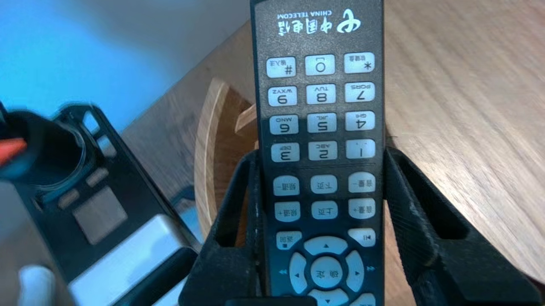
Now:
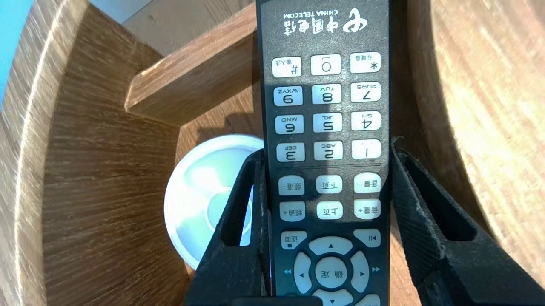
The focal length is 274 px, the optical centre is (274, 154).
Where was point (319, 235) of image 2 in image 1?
moved
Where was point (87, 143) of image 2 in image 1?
[225, 152]
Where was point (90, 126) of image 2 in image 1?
[226, 143]
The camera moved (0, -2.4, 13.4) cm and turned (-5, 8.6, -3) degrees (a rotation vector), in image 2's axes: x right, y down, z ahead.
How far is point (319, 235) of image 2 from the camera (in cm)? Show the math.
In image 1: it moved, so can't triangulate
Depth: about 10.0 cm
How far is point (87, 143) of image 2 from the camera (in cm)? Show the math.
In image 1: (225, 152)
Lens distortion: small
Without the rotation = (225, 152) rotated by (5, -8.6, 3) degrees = (182, 124)
Shift in x = 182 - 87 = 95 px
Pixels from centre = 182 - 274 = -92 px
Depth = (focal length * move right - pixels from centre * move ahead) / shift = (274 * 0 - (-92) * 13.4) / 95 = (0 - (-1232.8)) / 95 = 1232.8 / 95 = 13.0 cm
